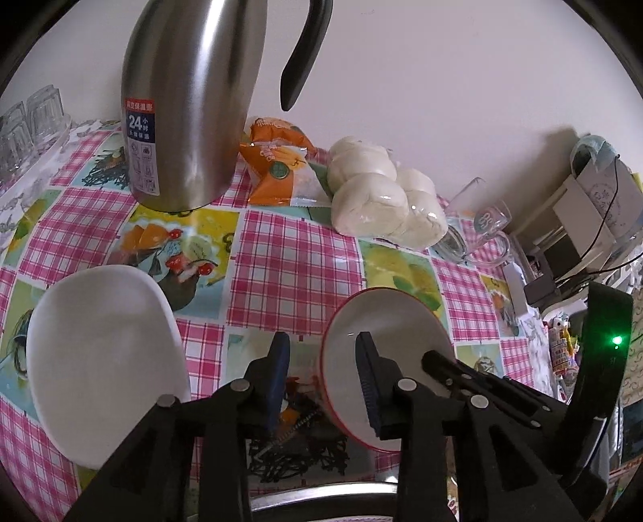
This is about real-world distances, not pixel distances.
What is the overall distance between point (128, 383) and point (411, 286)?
28.8cm

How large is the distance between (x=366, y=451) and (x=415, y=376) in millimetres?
75

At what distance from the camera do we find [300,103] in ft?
0.994

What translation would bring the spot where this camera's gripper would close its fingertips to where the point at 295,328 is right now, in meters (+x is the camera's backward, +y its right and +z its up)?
(-0.066, -0.020, -0.008)

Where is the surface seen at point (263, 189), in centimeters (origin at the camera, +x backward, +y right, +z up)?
(-22.2, -5.5, 8.3)

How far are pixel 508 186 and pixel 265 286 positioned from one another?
0.595m

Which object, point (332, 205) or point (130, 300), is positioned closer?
point (130, 300)

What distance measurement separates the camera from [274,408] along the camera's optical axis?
0.075m

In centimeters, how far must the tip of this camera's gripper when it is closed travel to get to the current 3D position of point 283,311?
7.6

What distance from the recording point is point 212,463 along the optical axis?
1.75 inches

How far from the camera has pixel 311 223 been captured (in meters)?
0.264

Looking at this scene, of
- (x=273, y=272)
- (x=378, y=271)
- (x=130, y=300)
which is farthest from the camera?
(x=378, y=271)

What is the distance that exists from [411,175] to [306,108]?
0.626 feet

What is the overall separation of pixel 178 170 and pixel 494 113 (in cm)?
50.7

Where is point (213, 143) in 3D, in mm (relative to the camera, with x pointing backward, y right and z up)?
(-175, -91, 113)

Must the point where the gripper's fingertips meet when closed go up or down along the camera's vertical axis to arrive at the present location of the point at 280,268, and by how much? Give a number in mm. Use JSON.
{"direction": "up", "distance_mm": 42}

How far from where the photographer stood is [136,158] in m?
0.150

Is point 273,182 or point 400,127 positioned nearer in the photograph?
point 273,182

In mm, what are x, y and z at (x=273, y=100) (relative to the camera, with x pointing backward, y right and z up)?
(-295, -70, 261)

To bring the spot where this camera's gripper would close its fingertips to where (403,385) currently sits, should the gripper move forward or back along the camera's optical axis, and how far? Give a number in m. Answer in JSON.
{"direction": "back", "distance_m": 0.054}

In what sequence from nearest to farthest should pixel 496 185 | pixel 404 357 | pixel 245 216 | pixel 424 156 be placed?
pixel 404 357
pixel 245 216
pixel 424 156
pixel 496 185

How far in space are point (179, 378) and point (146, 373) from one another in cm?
7.1

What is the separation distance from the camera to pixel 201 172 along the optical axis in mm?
190

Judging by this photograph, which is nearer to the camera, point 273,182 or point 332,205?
point 273,182

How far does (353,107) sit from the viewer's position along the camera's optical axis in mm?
313

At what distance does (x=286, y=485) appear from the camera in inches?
5.11

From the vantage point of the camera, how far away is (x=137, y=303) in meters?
0.120
